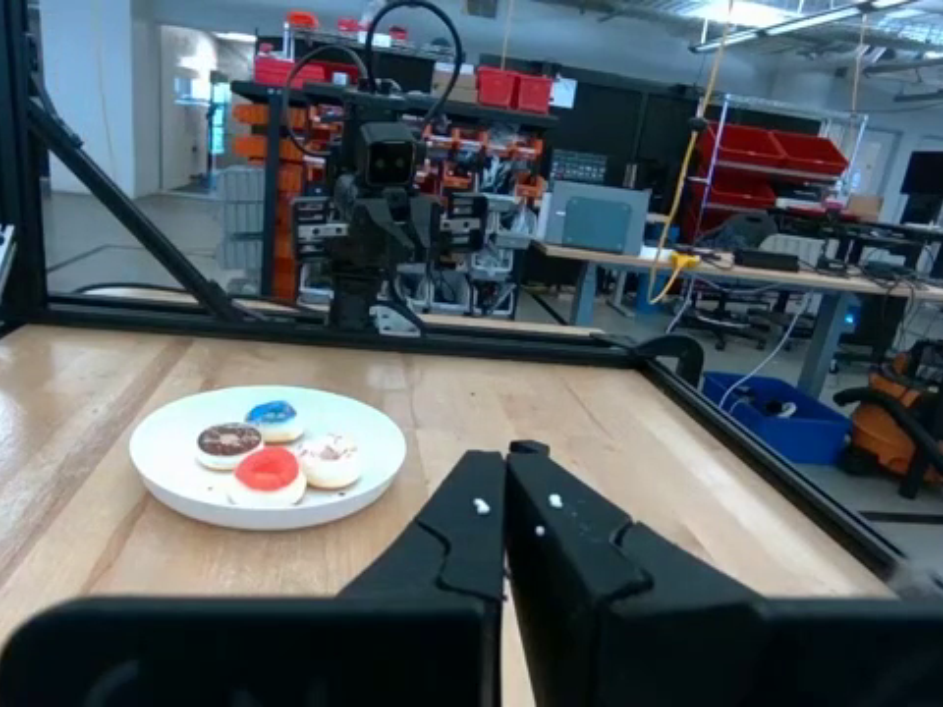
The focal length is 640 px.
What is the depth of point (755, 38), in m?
4.75
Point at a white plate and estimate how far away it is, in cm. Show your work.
Pixel: (189, 488)
Opposite edges: (132, 458), (403, 458)
Size in pixels = 403 - 132 = 271 px
Real size: about 18.6 cm
Depth = focal length * real size / size in pixels = 640 * 18.6 / 271 = 43.9 cm
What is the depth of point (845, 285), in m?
2.53
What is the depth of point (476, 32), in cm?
471.1
